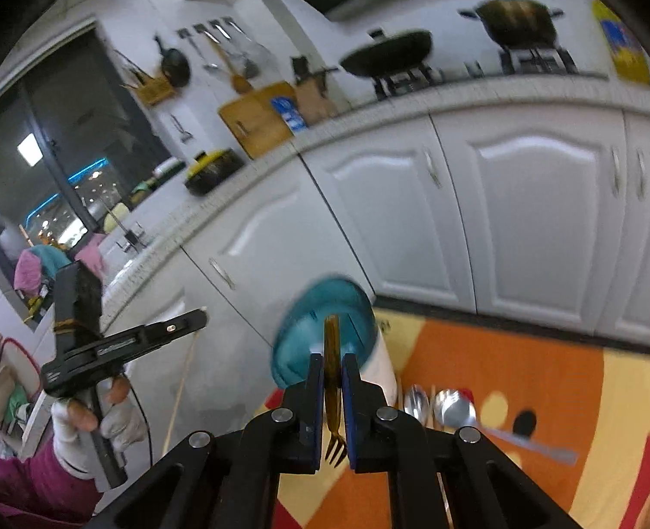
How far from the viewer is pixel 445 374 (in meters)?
0.274

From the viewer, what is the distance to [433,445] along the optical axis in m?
0.061

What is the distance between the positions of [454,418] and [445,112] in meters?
0.552

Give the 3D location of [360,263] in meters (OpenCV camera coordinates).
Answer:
(0.139, -0.003, 1.051)

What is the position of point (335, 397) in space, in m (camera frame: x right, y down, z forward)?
(0.005, 0.057, 0.104)

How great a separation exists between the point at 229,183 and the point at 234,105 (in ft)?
1.735

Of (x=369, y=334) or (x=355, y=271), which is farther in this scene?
(x=355, y=271)

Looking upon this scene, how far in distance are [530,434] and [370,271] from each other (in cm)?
90.0

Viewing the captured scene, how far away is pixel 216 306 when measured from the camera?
664 mm

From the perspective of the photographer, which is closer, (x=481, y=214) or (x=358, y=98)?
(x=481, y=214)

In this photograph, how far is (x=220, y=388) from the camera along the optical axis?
2.211ft

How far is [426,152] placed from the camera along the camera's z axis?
55.3 cm

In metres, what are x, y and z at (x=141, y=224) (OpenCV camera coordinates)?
(-0.770, -0.190, 0.929)

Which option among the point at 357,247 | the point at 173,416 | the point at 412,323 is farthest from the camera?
the point at 357,247

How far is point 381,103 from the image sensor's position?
52.8 cm

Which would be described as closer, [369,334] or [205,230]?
[369,334]

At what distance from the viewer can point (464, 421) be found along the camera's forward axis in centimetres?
21.3

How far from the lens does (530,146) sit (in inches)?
14.95

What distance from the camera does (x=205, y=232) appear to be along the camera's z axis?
0.628m

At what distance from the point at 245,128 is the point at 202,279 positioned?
2.198 feet

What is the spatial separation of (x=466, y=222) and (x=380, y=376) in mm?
547

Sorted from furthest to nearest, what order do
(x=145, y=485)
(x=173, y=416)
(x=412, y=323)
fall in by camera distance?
(x=173, y=416)
(x=412, y=323)
(x=145, y=485)

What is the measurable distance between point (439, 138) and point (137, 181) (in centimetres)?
124.2
